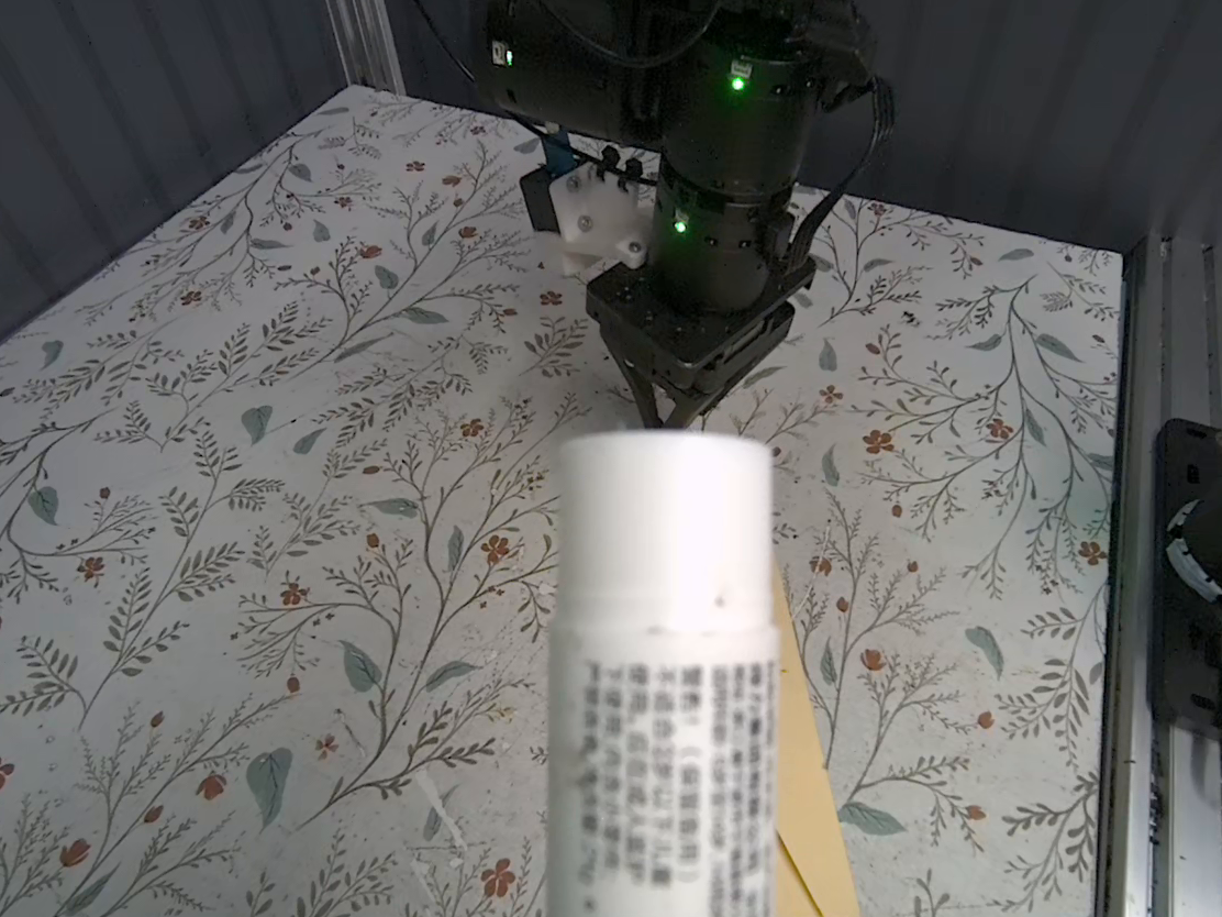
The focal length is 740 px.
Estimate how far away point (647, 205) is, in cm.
37.1
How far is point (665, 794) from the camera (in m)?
0.06
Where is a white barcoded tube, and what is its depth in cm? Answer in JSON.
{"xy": [662, 693], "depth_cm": 6.4}
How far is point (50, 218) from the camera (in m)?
0.54
